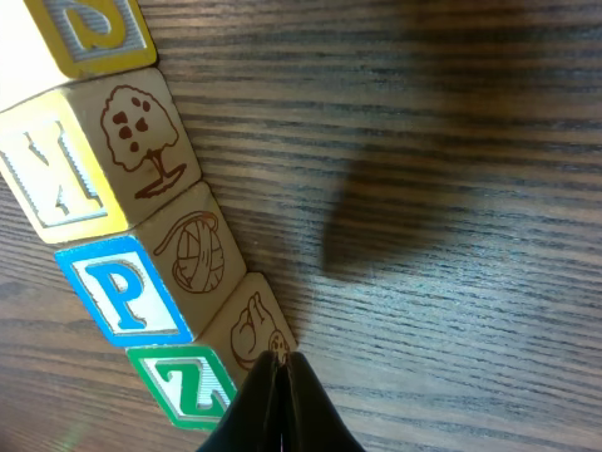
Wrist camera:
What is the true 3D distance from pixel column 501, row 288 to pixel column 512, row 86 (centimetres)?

4.5 centimetres

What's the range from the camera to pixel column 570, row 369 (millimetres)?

101 millimetres

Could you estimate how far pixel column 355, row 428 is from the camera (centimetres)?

13.6 centimetres

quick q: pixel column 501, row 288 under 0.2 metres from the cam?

yes

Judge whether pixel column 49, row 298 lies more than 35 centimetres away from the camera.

no

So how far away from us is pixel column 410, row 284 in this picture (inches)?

4.1 inches

